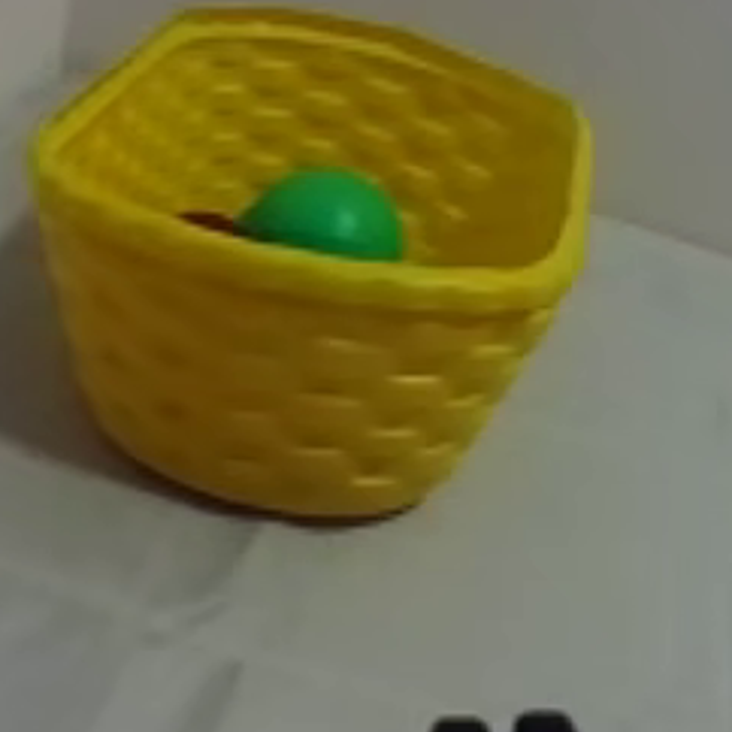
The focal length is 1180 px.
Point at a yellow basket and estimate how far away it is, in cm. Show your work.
Position in the image: (294, 370)
Edge pixels: (33, 157), (529, 350)
Size in pixels = √((529 - 33)² + (350 - 157)²) = 532 px
True size ≈ 17.0 cm
Distance = focal length × true size / size in pixels = 1180 × 17.0 / 532 = 37.7 cm
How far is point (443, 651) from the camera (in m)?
0.38
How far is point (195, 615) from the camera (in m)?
0.37
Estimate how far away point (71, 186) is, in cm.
33.3
